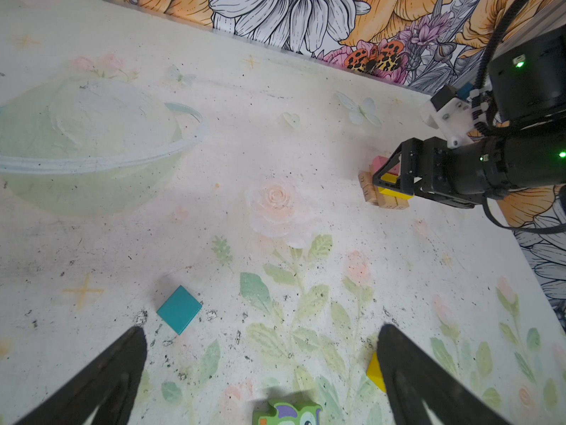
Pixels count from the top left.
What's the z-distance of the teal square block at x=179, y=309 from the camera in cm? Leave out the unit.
22.1
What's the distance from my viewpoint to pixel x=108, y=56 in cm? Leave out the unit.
32.3
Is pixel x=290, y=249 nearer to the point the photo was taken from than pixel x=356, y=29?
Yes.
